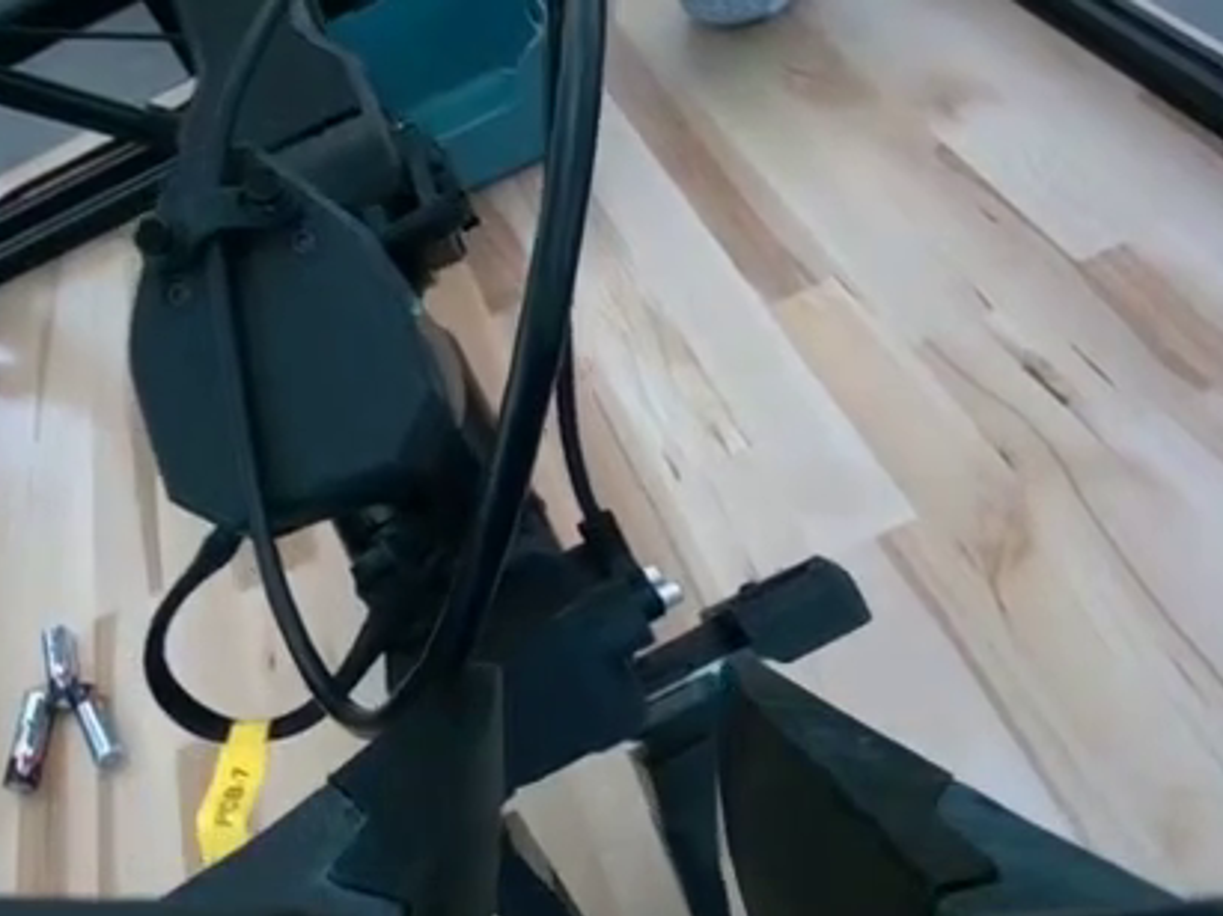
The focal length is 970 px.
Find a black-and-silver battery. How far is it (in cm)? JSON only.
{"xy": [37, 712], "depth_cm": 48.7}
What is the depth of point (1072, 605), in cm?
36.6
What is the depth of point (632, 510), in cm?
45.6
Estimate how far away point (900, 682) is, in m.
0.370
